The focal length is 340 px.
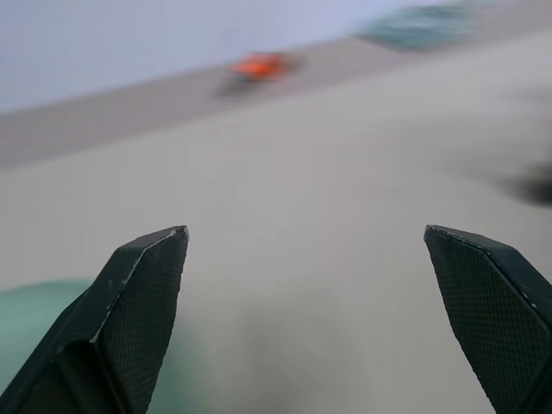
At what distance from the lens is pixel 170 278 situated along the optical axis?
0.289 ft

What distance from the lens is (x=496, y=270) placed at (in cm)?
6.9

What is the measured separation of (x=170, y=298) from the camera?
8.7 cm

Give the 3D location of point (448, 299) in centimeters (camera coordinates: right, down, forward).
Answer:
(4.6, 2.4, 9.0)

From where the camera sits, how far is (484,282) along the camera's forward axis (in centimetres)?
7.3

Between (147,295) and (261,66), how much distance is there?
1.508ft

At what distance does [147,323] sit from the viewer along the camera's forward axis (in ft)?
0.237

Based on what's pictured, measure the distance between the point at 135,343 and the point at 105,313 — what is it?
0.011m

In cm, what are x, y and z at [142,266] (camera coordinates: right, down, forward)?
(-2.8, 1.3, 7.2)

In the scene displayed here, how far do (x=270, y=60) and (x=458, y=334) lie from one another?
1.583 ft

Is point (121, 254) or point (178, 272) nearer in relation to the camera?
point (121, 254)

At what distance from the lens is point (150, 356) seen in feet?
0.239

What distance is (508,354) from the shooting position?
6.6 centimetres

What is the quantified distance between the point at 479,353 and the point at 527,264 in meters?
0.023

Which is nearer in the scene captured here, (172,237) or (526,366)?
(526,366)

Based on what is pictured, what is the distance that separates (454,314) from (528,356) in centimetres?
2.5

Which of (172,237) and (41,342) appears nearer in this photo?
(41,342)

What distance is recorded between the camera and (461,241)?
83mm

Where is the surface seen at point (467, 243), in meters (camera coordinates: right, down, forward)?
(0.046, 0.009, 0.081)

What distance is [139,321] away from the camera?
6.8 centimetres
